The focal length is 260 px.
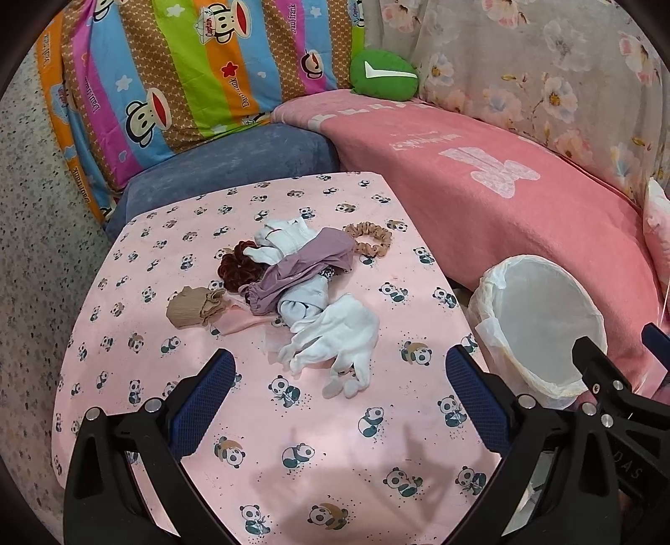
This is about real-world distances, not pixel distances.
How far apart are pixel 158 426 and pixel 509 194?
1.935ft

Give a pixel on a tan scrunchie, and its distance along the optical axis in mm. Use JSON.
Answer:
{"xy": [370, 239], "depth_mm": 401}

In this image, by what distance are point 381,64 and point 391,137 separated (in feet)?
2.45

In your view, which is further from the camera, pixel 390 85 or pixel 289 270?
pixel 390 85

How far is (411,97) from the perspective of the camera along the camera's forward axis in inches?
41.71

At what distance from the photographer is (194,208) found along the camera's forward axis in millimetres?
495

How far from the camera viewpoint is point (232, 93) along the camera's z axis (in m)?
0.76

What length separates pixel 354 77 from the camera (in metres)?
1.02

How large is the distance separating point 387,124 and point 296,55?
1.884 ft

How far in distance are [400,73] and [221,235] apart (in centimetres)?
118.5

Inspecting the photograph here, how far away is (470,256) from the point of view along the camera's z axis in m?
0.50

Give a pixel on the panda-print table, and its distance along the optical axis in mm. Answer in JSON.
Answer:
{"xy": [293, 419], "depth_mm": 225}

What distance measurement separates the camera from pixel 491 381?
0.256ft

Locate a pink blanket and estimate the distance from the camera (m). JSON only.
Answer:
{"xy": [481, 180], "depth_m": 0.456}

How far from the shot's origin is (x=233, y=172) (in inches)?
25.98

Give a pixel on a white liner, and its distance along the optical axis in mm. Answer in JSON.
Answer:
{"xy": [540, 323], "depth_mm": 389}

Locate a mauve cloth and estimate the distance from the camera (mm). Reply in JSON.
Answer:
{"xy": [305, 268], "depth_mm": 273}

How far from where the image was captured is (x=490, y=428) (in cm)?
6.7

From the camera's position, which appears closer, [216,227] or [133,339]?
[133,339]

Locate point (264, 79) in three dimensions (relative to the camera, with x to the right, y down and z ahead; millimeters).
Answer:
(-313, -800, 797)

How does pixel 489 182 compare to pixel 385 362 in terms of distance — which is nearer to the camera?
pixel 385 362

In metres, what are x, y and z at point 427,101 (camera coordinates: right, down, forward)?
(0.439, -0.881, 1.041)

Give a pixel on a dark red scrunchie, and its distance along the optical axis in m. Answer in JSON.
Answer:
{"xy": [236, 268], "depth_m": 0.330}
